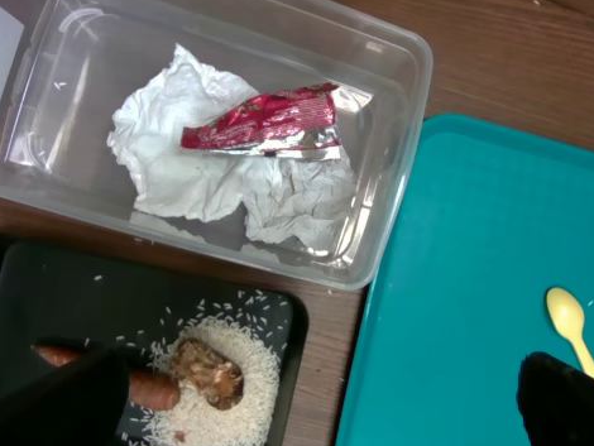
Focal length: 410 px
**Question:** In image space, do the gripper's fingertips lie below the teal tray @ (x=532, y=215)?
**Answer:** yes

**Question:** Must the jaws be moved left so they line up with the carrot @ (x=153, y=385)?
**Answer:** yes

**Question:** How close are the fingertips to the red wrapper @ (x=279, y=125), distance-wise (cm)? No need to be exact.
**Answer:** 26cm

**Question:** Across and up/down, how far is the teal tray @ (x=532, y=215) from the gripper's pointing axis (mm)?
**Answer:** right: 207mm; down: 100mm

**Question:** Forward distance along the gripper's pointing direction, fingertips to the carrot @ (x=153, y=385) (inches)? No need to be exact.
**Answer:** 7in

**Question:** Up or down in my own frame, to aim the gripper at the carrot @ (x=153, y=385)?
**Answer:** down

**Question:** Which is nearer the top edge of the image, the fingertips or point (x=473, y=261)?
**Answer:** point (x=473, y=261)

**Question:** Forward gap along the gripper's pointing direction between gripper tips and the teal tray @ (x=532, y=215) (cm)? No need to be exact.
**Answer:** 30cm

